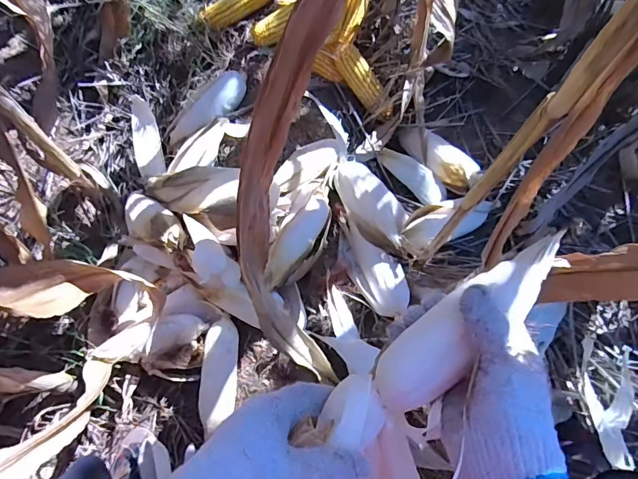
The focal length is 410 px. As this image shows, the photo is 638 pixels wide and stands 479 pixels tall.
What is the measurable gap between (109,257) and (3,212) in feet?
0.92

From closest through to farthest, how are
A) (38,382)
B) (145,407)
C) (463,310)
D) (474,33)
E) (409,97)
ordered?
(463,310), (38,382), (145,407), (409,97), (474,33)

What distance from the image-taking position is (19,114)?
530 mm

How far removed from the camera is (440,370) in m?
0.30

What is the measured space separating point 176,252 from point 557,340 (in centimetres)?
65.9

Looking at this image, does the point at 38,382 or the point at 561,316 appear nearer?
the point at 38,382

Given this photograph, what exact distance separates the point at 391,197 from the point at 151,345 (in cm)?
48.8

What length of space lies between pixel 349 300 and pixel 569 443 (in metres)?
0.39

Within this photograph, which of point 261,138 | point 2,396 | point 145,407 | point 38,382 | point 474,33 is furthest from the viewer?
point 474,33

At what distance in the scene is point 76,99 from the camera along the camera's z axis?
2.906 feet

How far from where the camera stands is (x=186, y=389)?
0.69m

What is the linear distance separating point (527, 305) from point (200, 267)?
17.66 inches

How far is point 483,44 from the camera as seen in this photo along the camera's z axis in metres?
0.93

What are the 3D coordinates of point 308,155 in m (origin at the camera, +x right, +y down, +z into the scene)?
(-0.021, -0.159, 0.771)

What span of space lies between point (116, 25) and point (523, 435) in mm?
1043

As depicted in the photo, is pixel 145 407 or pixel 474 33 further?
pixel 474 33

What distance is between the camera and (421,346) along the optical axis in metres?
0.32

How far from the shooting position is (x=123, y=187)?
0.81 meters

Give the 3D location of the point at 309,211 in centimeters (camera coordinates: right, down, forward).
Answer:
(-1.7, -4.8, 71.5)

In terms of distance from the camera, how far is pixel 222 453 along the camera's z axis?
0.841 ft

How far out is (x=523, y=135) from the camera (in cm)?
39.6

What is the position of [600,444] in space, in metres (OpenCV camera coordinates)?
(0.413, 0.301, 0.620)

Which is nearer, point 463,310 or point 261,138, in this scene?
point 261,138
